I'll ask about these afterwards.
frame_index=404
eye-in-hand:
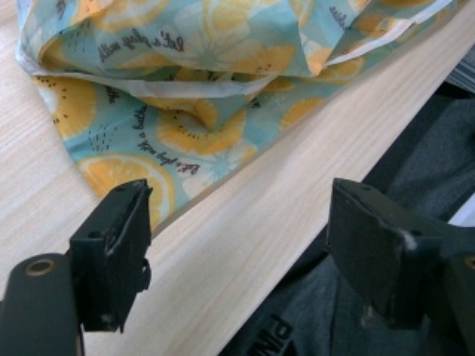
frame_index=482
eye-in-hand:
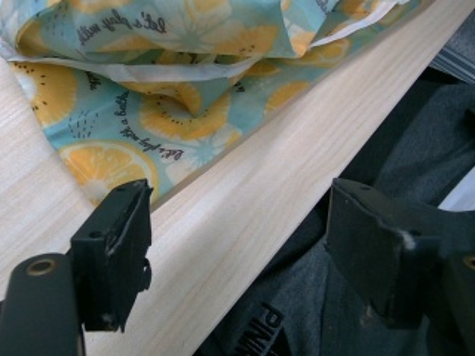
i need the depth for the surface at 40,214 5.5 in
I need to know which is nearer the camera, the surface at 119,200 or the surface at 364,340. The surface at 119,200
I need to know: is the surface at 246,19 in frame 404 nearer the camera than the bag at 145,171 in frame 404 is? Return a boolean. True
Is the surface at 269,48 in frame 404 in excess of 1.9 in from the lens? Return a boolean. True
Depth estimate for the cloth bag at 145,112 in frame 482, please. 6.4 in
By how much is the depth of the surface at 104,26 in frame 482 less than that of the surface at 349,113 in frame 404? 3.1 in
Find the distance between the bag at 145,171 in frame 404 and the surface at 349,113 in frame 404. 4.7 in
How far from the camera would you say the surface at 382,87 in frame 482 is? 7.5 in
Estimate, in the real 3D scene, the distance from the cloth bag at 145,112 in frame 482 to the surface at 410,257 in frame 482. 5.3 in
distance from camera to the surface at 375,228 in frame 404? 3.1 in
